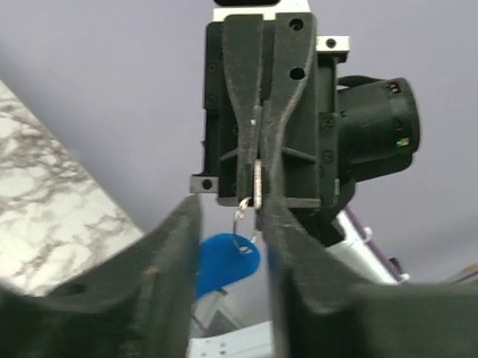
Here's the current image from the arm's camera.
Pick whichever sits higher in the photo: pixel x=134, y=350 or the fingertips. the fingertips
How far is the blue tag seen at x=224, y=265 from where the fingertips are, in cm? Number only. 2
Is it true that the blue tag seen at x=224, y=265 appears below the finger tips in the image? yes
